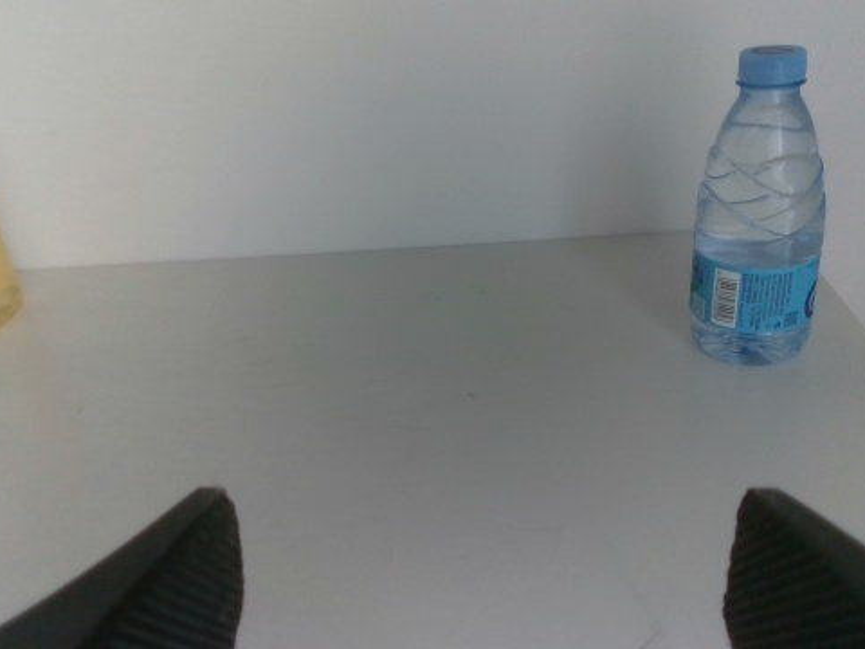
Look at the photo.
Compute the offset of the bottle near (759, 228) from the fingertips (where they meet when closed) in the camera frame, x right, y forward, z up, in cm. Answer: [15.6, 28.9, 8.2]
The colourful label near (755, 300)'s position minus the fingertip position, in camera axes x right, y forward, z up, units of cm: what is it? Answer: [15.8, 30.0, 4.7]
